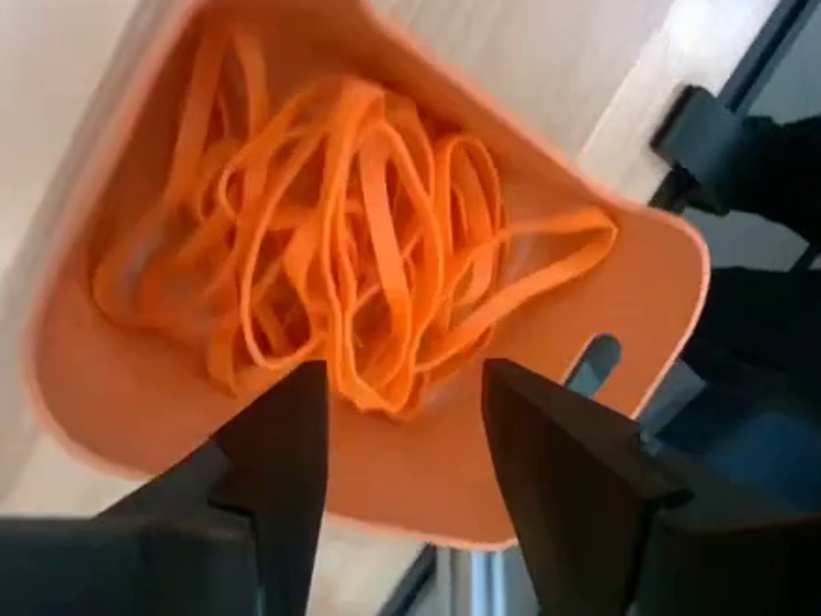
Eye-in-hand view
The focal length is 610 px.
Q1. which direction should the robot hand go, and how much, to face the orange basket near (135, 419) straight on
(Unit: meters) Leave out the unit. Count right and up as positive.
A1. -0.055, -0.015

